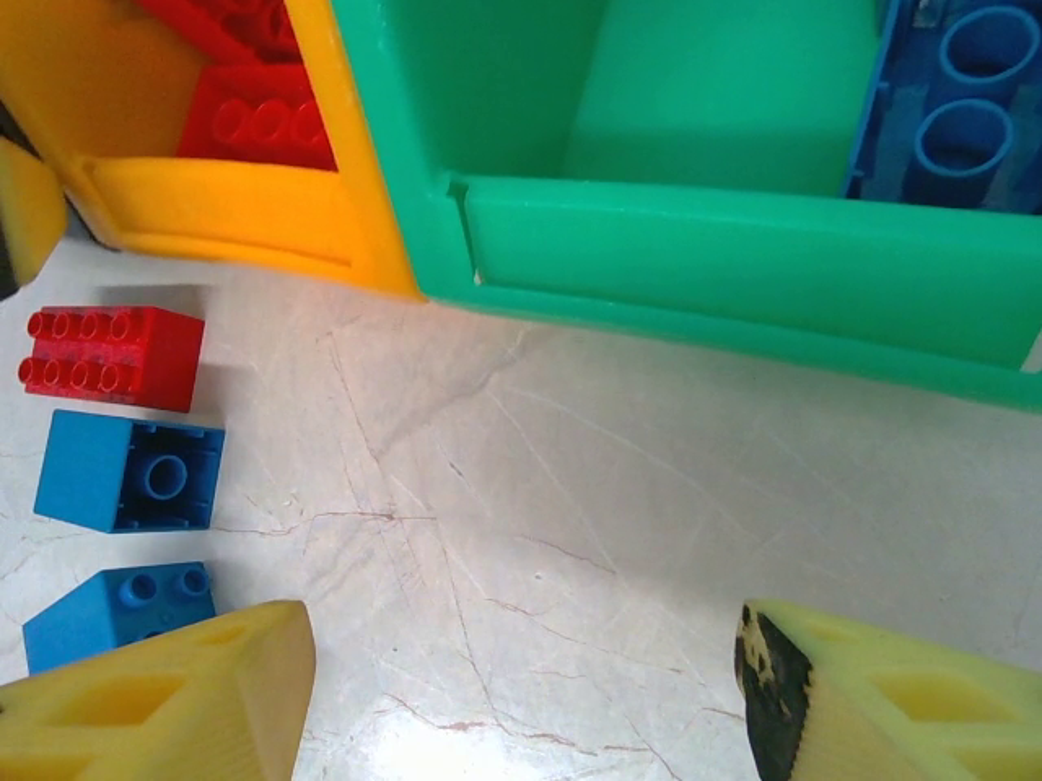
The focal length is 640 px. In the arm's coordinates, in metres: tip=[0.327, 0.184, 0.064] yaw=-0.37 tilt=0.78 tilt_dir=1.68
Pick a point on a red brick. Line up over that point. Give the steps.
Red brick: pixel (113, 357)
Going straight down, the gripper lands at: (624, 599)
Offset right in the picture ≈ -0.158 m
Offset up in the picture ≈ 0.072 m
Picture right, in the arm's axes = (cos(yaw), sin(yaw)) = (cos(-0.37), sin(-0.37)) = (0.932, -0.362)
Picture up, in the arm's axes = (-sin(yaw), cos(yaw)) = (0.362, 0.932)
Move = offset right × picture right + offset up × picture up = -0.158 × (0.932, -0.362) + 0.072 × (0.362, 0.932) = (-0.121, 0.124) m
Target = tip + move = (0.327, 0.184) + (-0.121, 0.124) = (0.206, 0.308) m
Length of the move = √((-0.121)² + 0.124²) = 0.173 m
Lined up before the move (within 0.02 m)? 0.173 ≥ 0.02, so no
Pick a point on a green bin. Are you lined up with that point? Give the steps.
Green bin: pixel (717, 244)
Going straight down, the gripper lands at: (624, 599)
Offset right in the picture ≈ 0.031 m
Offset up in the picture ≈ 0.058 m
Picture right, in the arm's axes = (cos(yaw), sin(yaw)) = (cos(-0.37), sin(-0.37)) = (0.932, -0.362)
Picture up, in the arm's axes = (-sin(yaw), cos(yaw)) = (0.362, 0.932)
Move = offset right × picture right + offset up × picture up = 0.031 × (0.932, -0.362) + 0.058 × (0.362, 0.932) = (0.050, 0.043) m
Target = tip + move = (0.327, 0.184) + (0.050, 0.043) = (0.377, 0.227) m
Length of the move = √(0.050² + 0.043²) = 0.066 m
Lined up (within 0.02 m)? 0.066 ≥ 0.02, so no
